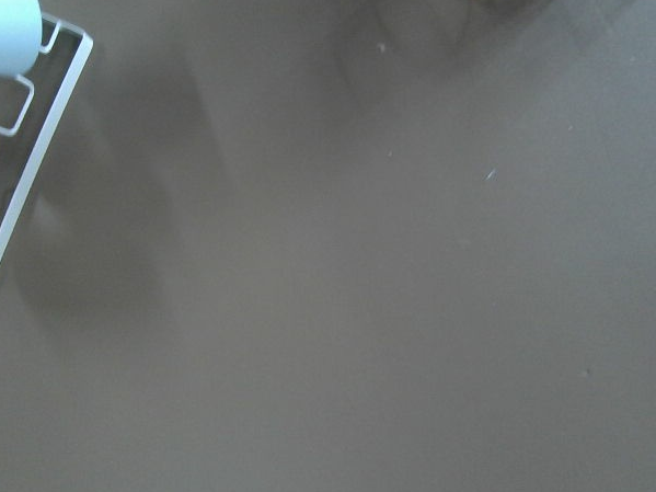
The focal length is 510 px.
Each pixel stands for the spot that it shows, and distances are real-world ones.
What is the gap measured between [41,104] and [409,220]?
0.325 metres

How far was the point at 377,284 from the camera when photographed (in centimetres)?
40.8

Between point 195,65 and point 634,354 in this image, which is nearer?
point 634,354

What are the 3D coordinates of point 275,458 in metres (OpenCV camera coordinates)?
(-0.042, 0.168, 0.400)

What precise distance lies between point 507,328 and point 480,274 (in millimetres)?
47

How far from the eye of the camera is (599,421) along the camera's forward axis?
389mm

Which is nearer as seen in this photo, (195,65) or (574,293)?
(574,293)

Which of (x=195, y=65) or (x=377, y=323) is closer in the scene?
(x=377, y=323)

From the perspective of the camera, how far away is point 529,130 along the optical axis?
0.413 metres

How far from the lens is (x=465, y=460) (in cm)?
39.2

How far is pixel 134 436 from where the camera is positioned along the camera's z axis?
16.05 inches

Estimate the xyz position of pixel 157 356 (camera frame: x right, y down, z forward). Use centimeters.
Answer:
(-13.9, 9.0, 41.3)

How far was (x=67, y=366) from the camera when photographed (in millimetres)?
416

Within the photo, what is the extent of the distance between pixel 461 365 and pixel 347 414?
9.7 cm

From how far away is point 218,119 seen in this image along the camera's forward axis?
428 mm

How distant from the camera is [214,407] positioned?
406mm

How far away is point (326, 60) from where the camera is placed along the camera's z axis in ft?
1.401

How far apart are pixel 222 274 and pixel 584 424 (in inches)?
12.03

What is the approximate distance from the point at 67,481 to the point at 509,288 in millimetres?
388

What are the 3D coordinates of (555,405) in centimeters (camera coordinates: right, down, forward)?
(17.5, 12.3, 39.2)

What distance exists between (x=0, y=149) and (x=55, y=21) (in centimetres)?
11.8
